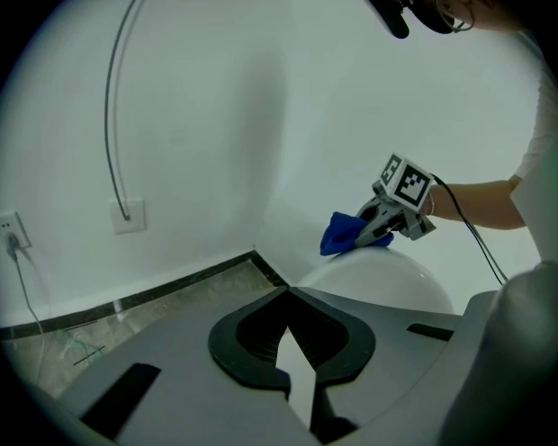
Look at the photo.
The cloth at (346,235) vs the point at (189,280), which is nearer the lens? the cloth at (346,235)
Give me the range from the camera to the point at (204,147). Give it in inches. 11.7 inches
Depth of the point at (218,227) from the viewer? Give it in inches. 20.5 inches
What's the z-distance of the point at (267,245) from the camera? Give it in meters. 0.774 meters
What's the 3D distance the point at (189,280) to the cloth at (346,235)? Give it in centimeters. 64.5 centimeters
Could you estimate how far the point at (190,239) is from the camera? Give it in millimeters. 441 millimeters
